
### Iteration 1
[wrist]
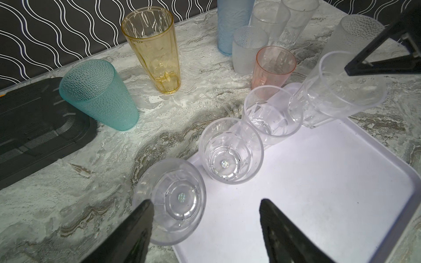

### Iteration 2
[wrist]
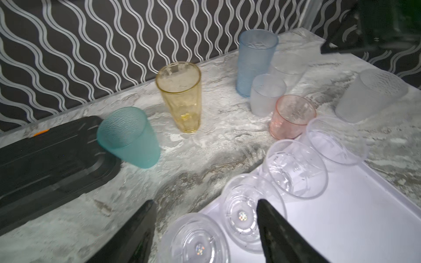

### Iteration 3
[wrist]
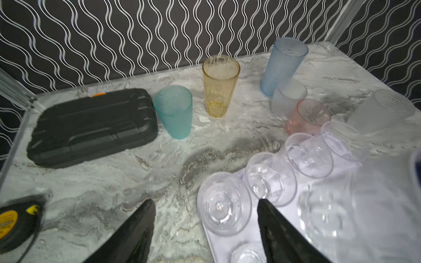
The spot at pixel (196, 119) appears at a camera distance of 0.417 m.
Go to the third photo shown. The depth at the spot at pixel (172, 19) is 0.454 m.
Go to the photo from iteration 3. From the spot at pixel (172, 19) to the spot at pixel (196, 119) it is 0.302 m.
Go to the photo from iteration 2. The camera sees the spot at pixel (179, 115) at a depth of 0.297 m.
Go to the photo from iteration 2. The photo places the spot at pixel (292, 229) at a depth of 0.070 m.
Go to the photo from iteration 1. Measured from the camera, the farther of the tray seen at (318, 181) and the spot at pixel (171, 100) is the spot at pixel (171, 100).
